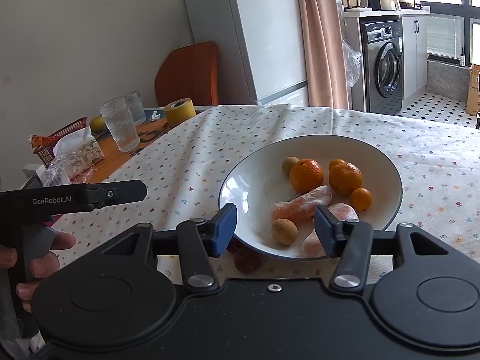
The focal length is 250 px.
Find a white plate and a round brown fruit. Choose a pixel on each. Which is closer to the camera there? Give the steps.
White plate: at (256, 182), depth ~ 32.7 cm
Round brown fruit: at (284, 232), depth ~ 23.3 cm
Compare the depths: 23.3 < 32.7
Closer: round brown fruit
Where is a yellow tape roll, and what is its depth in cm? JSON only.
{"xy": [180, 110], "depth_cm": 59.4}
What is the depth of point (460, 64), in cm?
191.7
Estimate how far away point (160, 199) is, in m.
0.351
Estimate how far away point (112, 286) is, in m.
0.046
